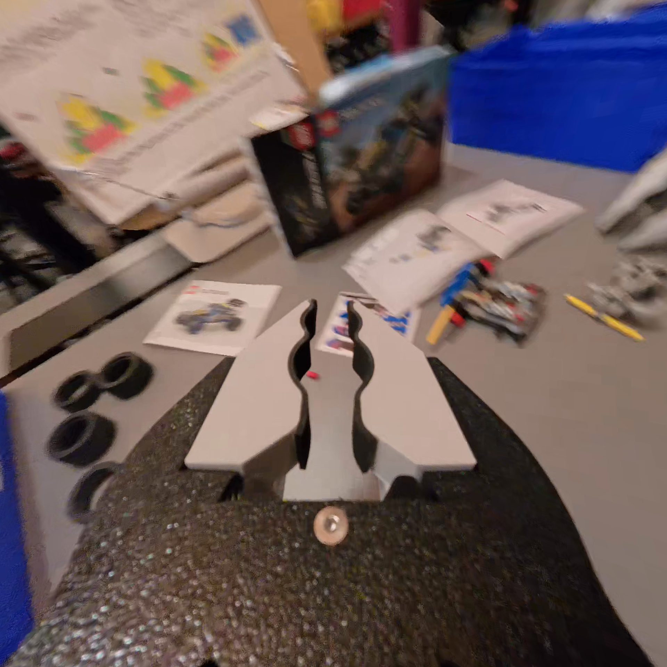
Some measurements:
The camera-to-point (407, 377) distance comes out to 88 millimetres.
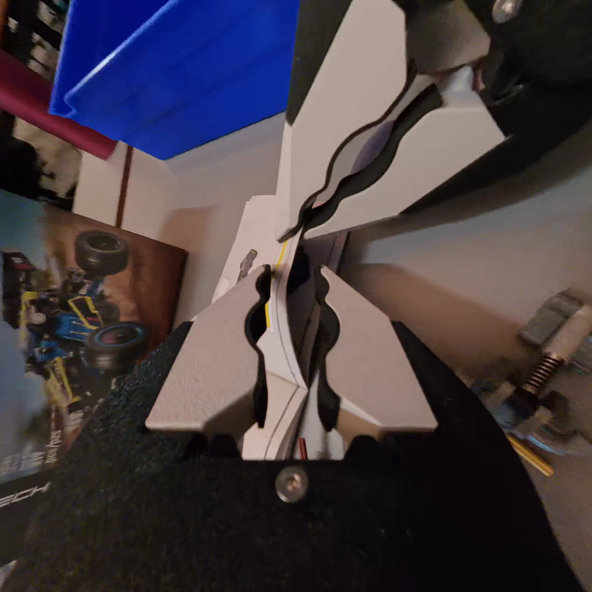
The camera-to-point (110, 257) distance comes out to 217 millimetres.
